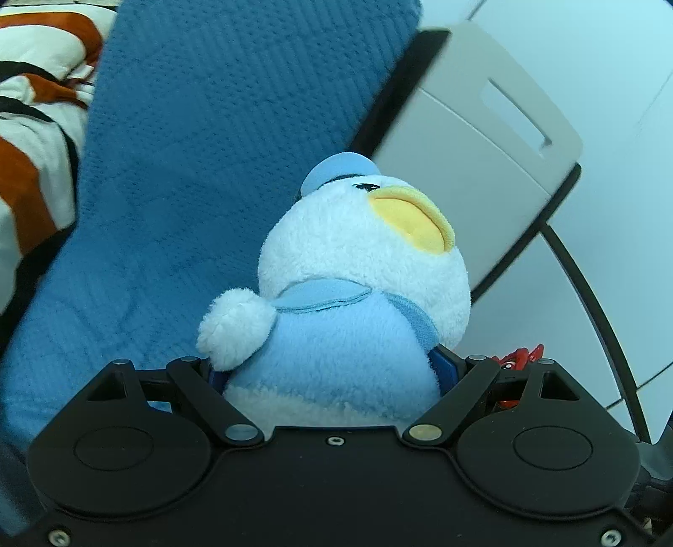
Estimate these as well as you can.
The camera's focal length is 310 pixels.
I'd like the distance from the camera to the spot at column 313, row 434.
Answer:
Depth: 6.1 centimetres.
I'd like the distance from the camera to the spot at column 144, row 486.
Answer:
Depth: 3.9 centimetres.
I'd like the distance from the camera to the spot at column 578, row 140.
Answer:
Depth: 35.0 centimetres.
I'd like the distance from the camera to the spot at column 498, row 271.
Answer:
Depth: 50.6 centimetres.
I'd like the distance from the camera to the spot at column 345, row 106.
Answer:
Depth: 32.1 centimetres.
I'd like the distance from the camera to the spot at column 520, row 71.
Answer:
Depth: 27.3 centimetres.
